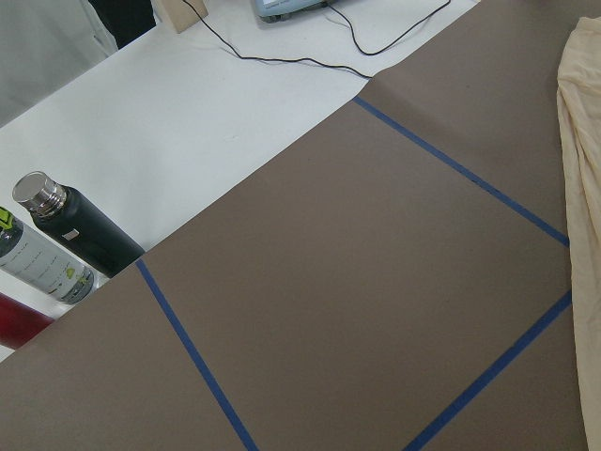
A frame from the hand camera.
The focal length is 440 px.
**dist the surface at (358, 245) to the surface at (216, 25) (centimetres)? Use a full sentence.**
A straight line from the surface at (358, 245) to the surface at (216, 25) would be 77.4 centimetres long.

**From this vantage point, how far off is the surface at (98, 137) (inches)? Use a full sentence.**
From the viewpoint of this photo, the surface at (98, 137) is 36.9 inches away.

